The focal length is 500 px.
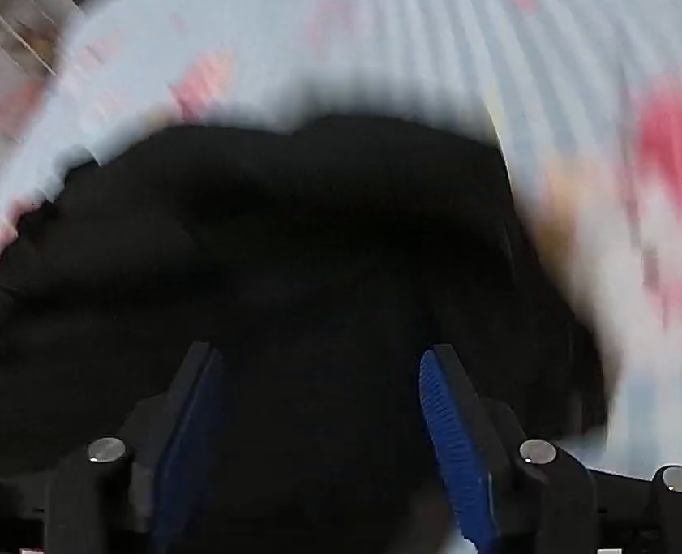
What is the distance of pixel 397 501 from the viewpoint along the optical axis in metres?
0.219

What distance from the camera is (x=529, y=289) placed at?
23.9 cm

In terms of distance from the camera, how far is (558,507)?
0.216 ft

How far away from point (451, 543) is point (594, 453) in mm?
83

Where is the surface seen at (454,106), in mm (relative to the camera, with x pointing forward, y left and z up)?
(366, -89, 130)

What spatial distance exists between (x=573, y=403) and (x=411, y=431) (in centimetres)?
8.3

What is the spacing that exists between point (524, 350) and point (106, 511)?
20.6 centimetres

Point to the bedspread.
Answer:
[602, 40]

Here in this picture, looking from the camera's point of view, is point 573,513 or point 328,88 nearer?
point 573,513

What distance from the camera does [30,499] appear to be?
0.067 m

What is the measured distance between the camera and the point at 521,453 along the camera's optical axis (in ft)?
0.259

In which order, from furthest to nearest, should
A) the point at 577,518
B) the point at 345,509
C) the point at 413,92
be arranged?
1. the point at 413,92
2. the point at 345,509
3. the point at 577,518

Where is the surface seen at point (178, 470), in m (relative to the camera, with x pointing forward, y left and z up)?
(0.079, 0.028, -0.034)

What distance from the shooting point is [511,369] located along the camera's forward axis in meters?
0.226

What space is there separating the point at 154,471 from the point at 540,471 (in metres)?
0.062

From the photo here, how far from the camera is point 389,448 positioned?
8.79 inches

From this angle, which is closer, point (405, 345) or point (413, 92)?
point (405, 345)

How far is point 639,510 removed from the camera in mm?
68
